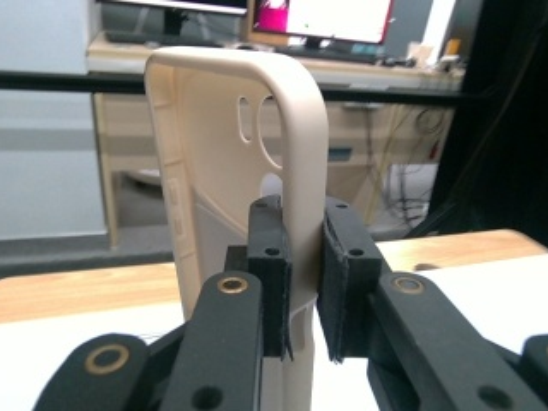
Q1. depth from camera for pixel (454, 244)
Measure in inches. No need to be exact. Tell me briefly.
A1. The camera sees pixel (454, 244) at a depth of 24 inches.

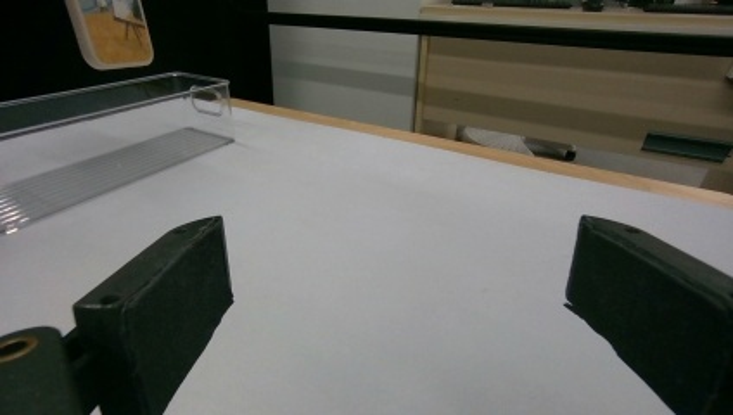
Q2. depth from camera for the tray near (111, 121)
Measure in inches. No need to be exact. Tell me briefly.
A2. The camera sees the tray near (111, 121) at a depth of 16 inches.

